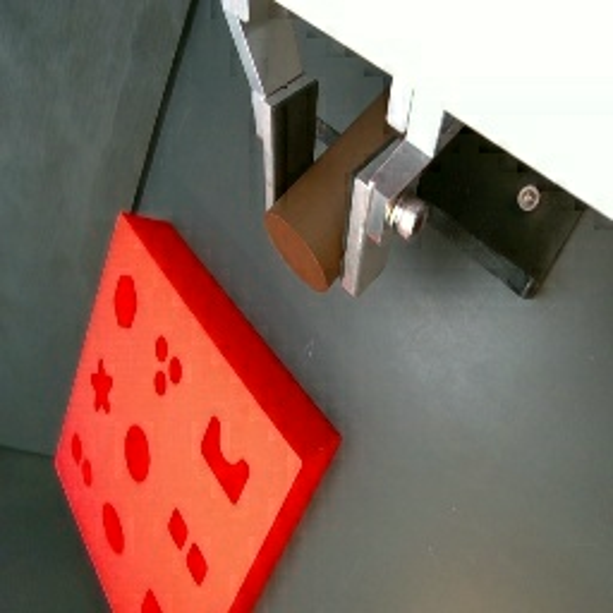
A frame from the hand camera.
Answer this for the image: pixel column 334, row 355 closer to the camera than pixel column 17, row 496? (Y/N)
Y.
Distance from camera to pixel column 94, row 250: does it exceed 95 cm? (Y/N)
N.
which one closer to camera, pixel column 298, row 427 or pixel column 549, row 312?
Pixel column 549, row 312.
